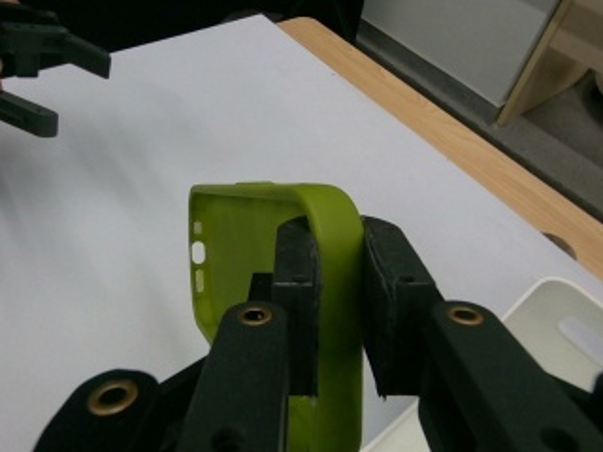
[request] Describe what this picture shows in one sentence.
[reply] A black robotic gripper holds a green phone case by its edge above a white-covered table, with part of a white container at the lower right and another black gripper at the upper left.
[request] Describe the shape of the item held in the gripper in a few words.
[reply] Shallow rectangular shell with rounded corners
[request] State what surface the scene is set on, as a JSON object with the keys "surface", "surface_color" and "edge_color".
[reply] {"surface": "table", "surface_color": "white", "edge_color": "light wood brown"}
[request] Tell me whether the green phone case seen at (330, 283) is closer to the camera than point (413, 211).
[reply] Yes.
[request] Give me the range from the camera to point (162, 336). Use mm.
[reply] Approx. 327 millimeters.
